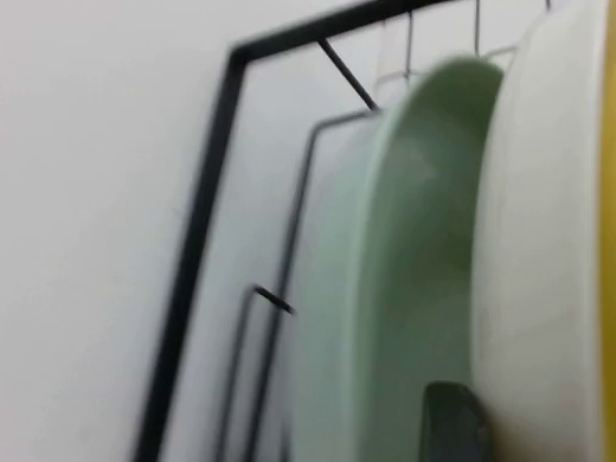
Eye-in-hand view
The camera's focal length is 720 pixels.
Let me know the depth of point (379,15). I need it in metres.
0.306m
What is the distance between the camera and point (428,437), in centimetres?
9.3cm
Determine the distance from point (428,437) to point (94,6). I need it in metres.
0.239m
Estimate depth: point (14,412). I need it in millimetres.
224mm
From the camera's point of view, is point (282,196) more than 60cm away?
no
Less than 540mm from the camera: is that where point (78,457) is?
yes
